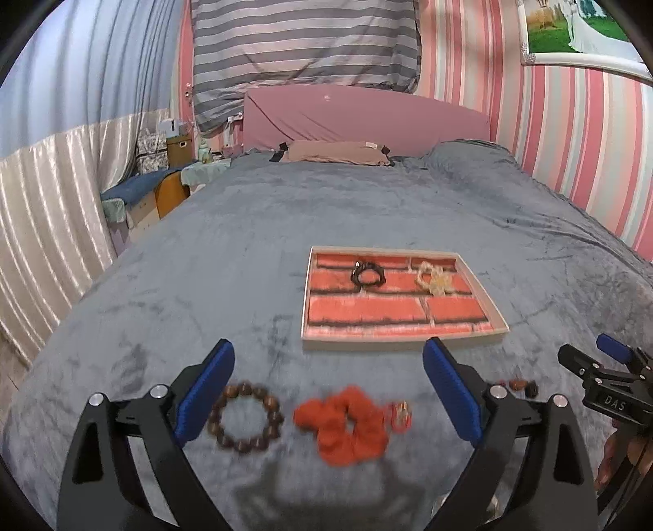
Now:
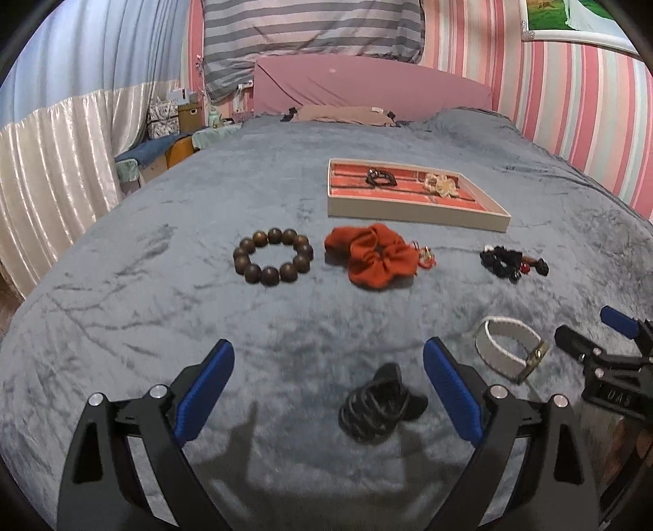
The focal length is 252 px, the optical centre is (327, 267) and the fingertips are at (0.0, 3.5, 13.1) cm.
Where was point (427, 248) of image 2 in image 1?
[405, 404]
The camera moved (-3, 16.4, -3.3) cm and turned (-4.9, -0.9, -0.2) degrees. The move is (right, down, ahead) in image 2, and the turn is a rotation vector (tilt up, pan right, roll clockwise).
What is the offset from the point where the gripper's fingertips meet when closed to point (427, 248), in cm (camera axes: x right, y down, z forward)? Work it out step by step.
Same point in image 1: (405, 404)
Lens distortion: too large to triangulate
Depth by eye ≈ 30.3 cm
Right of the camera ≈ 12.7 cm
Down from the camera ≈ -2.5 cm
From the fingertips = (right, down, depth) - fingertips = (12.7, -2.5, 30.3) - (0.0, 3.5, 13.1) = (12.7, -6.0, 17.2) cm
Would closing now pinch that exact spot? no
